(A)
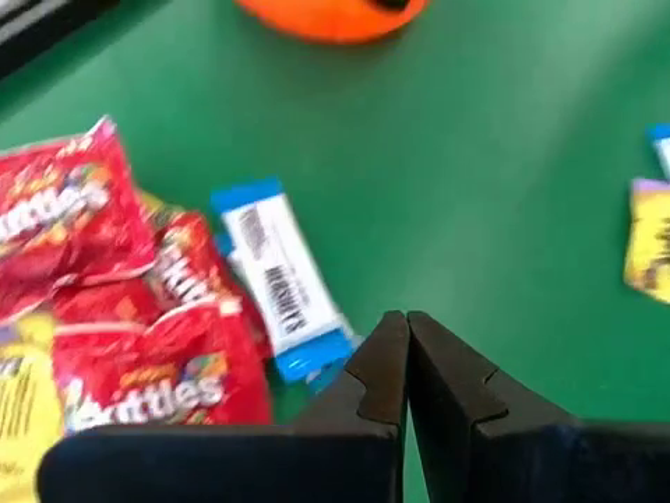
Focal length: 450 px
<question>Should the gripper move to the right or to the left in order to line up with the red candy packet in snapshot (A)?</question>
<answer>Left</answer>
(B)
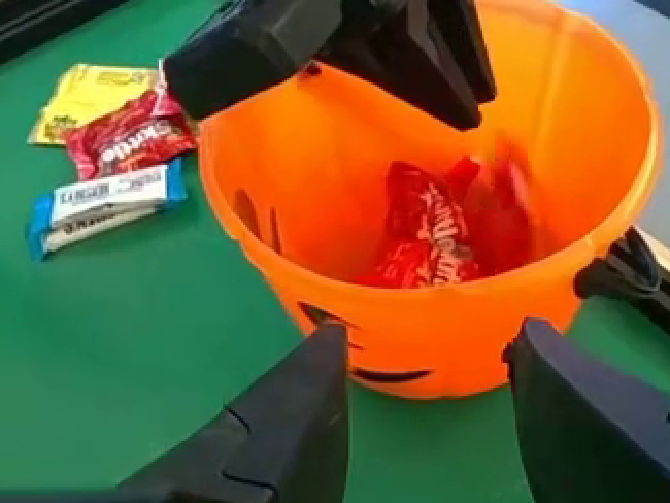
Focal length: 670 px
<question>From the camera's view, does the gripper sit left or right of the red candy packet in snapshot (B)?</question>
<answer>Right</answer>
